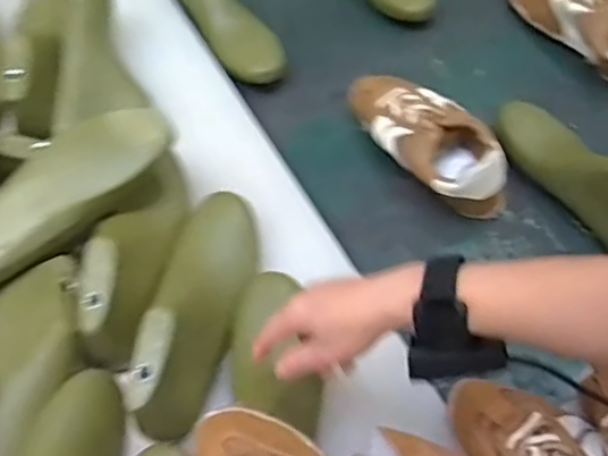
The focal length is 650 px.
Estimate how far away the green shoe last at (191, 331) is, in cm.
61.1
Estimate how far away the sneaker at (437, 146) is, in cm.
77.8
